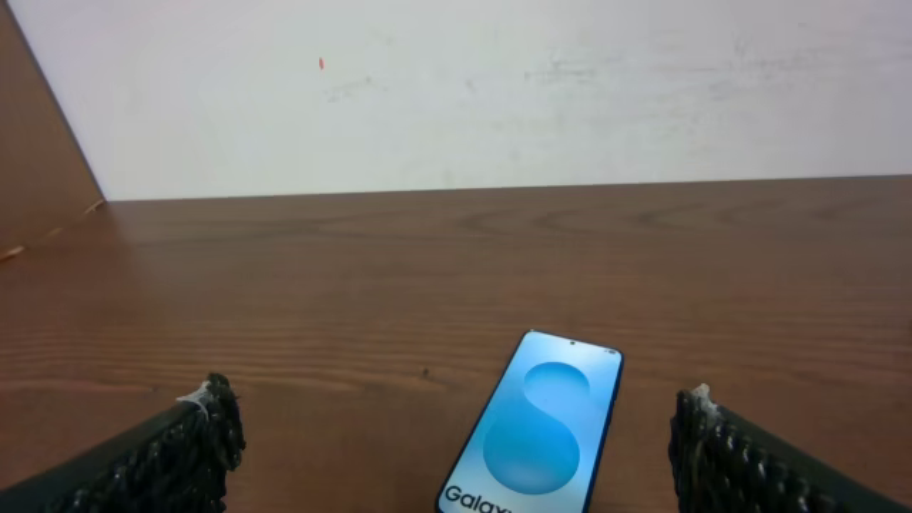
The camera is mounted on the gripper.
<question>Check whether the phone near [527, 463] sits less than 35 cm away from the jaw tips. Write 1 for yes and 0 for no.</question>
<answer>1</answer>
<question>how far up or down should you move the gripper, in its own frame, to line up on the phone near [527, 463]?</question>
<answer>14.6 cm down</answer>
